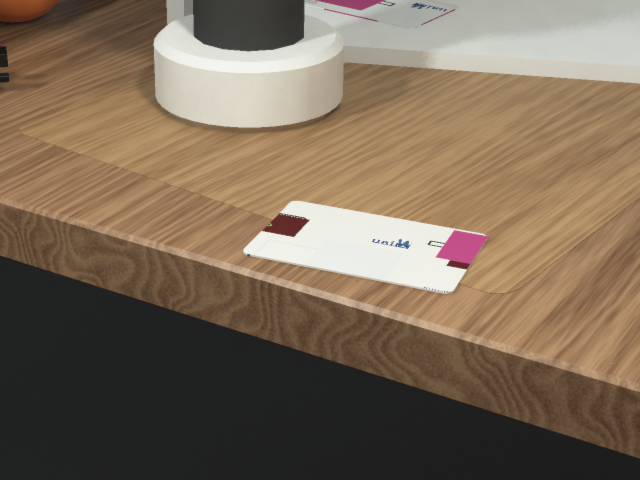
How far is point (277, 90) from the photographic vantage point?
65.3 centimetres

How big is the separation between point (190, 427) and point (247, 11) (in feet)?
3.114

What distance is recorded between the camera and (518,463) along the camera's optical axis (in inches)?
58.74

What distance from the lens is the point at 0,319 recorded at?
175.0 cm

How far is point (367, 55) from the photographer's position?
0.753m

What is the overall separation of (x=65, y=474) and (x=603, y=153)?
3.112 feet

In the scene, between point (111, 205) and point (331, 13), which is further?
point (331, 13)

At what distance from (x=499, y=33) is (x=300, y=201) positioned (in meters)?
0.235

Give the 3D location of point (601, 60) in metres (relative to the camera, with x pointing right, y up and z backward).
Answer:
(0.149, 0.095, -0.738)

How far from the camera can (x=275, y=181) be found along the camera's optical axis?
2.009ft

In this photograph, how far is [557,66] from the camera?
738mm

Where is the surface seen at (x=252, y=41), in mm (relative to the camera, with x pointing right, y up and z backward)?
(-32, 94, -660)

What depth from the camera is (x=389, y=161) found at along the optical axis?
635 mm

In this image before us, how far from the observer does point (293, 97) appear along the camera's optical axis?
0.658m

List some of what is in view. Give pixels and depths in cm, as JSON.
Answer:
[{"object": "card", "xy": [368, 246], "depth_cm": 55.5}]

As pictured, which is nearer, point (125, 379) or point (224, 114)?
point (224, 114)

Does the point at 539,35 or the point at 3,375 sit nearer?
the point at 539,35

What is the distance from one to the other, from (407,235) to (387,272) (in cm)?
3.4
